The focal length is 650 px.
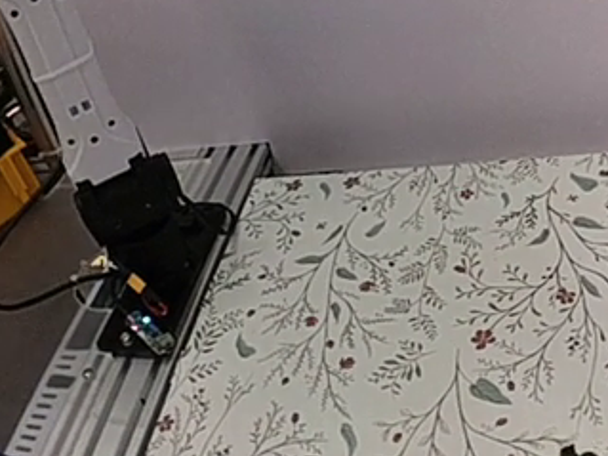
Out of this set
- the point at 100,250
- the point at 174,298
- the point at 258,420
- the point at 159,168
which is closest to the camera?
the point at 258,420

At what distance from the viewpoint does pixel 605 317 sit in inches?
17.81

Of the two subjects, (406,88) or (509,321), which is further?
(406,88)

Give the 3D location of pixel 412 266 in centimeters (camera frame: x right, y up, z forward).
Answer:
(9.3, -3.3, 55.4)

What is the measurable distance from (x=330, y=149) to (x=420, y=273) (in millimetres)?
265

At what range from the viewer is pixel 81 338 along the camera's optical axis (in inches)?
22.95

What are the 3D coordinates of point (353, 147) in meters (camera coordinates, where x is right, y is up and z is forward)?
(0.058, 0.093, 0.755)

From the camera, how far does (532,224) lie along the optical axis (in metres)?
0.552

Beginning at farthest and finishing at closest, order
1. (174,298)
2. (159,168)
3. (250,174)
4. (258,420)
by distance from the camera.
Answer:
1. (250,174)
2. (174,298)
3. (159,168)
4. (258,420)

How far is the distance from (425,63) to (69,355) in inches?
18.12

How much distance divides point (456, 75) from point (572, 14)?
141mm

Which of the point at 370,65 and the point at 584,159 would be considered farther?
the point at 370,65

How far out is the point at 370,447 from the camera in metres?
0.429

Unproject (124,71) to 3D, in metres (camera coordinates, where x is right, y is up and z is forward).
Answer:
(-0.224, 0.185, 0.766)

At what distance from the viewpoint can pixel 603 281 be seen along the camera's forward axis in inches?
18.87

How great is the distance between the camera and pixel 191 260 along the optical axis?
0.603 meters

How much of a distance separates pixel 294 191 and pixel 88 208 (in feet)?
0.789

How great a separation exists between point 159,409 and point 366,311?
18.7 centimetres

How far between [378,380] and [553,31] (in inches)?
15.37

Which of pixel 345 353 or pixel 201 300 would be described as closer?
pixel 345 353

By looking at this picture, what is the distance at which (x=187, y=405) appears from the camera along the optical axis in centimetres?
49.8

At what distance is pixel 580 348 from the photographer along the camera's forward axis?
0.439 m

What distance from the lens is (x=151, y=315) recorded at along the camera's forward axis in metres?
0.559
